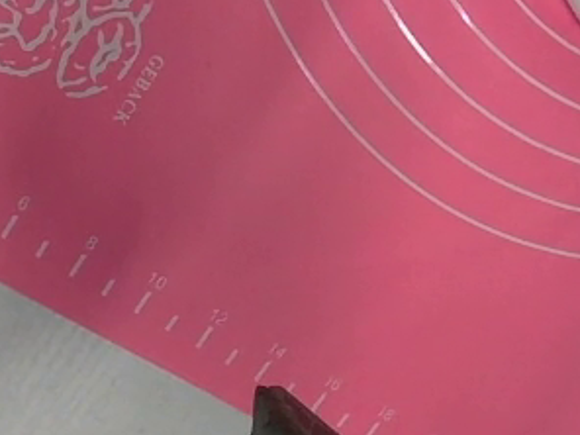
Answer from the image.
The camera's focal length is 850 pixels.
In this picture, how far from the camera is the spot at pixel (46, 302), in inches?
8.1 inches.

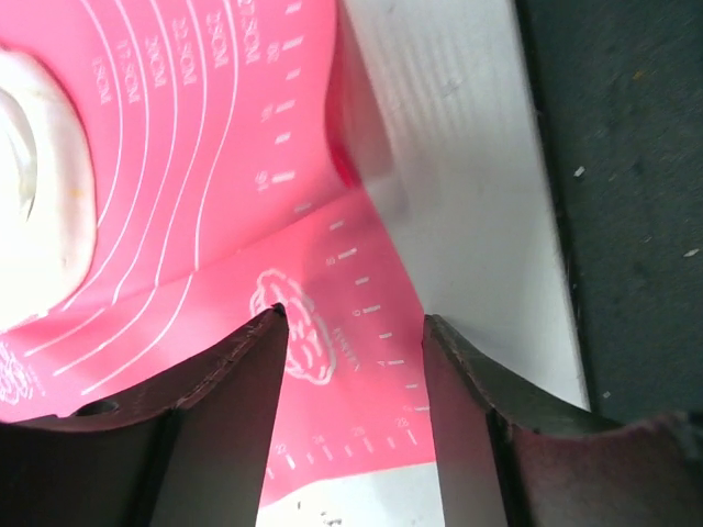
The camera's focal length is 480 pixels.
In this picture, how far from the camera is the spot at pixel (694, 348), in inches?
4.8 inches.

